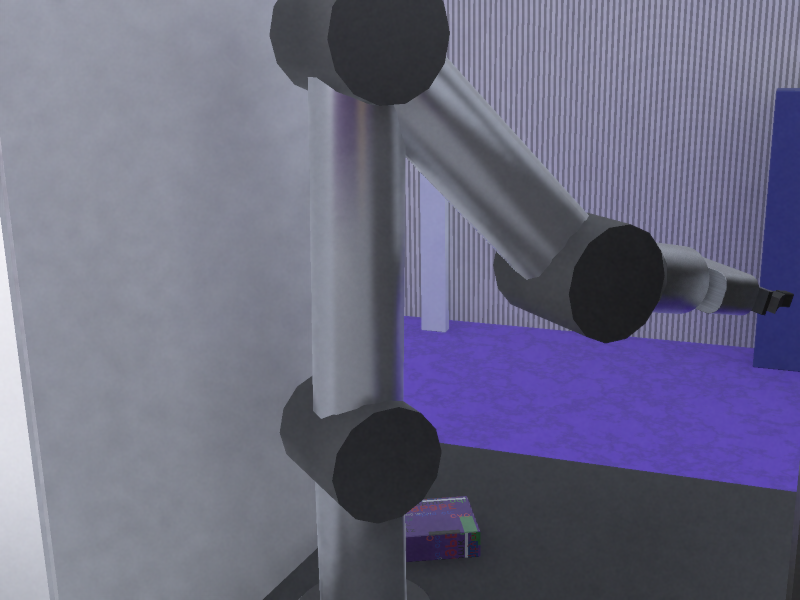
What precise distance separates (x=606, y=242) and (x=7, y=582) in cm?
47.8

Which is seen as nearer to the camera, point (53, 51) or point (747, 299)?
point (53, 51)

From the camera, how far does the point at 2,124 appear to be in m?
0.59

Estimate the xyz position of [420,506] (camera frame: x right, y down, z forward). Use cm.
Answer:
(2.0, 20.5, 102.4)

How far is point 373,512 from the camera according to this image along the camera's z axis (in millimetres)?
763

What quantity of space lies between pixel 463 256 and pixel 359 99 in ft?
12.12

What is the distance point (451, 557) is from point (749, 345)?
11.007ft

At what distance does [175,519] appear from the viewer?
789 millimetres

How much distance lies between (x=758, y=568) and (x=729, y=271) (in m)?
0.29

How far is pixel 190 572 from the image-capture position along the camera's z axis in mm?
815

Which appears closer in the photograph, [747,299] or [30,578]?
[30,578]

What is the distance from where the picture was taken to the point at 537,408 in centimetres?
350.8

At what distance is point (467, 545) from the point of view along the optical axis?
97.8 centimetres

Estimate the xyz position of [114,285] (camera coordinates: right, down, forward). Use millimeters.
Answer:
(-193, -10, 697)

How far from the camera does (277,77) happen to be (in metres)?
0.85

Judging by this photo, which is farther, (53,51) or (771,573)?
(771,573)

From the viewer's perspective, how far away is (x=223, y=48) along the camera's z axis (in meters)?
0.78
